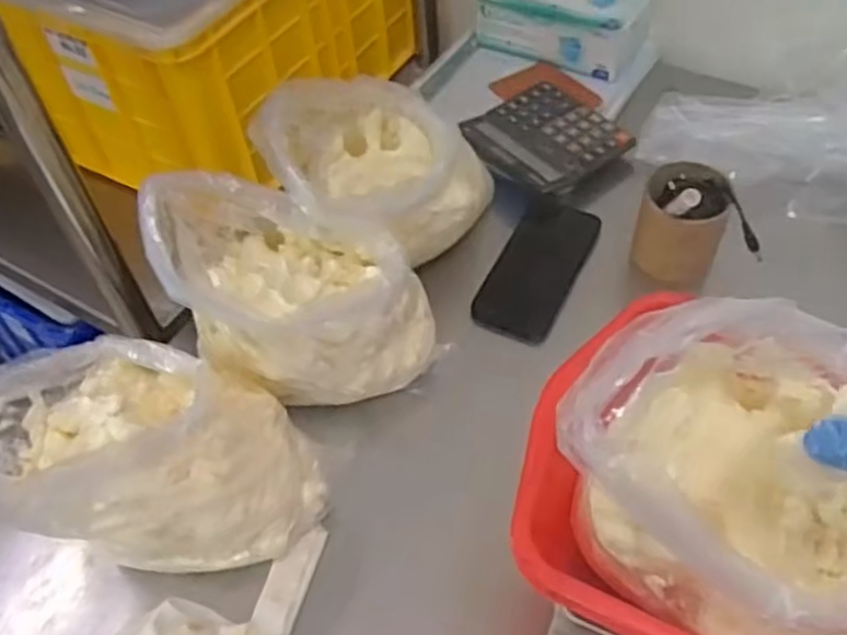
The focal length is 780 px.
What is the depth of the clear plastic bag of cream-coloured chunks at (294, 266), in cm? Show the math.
Opposite edges: (141, 241), (435, 350)
Real size parallel to the image plane ~ 25.6 cm
Size in pixels = sqrt((435 - 141)**2 + (350 - 241)**2) = 314 px
Depth = focal length * real size / size in pixels = 780 * 25.6 / 314 = 63.6 cm
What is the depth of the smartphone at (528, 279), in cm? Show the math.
Opposite edges: (567, 205), (500, 334)
Real size parallel to the image plane ~ 14.8 cm
Size in pixels = sqrt((567 - 500)**2 + (334 - 205)**2) = 145 px
Depth = focal length * real size / size in pixels = 780 * 14.8 / 145 = 79.6 cm
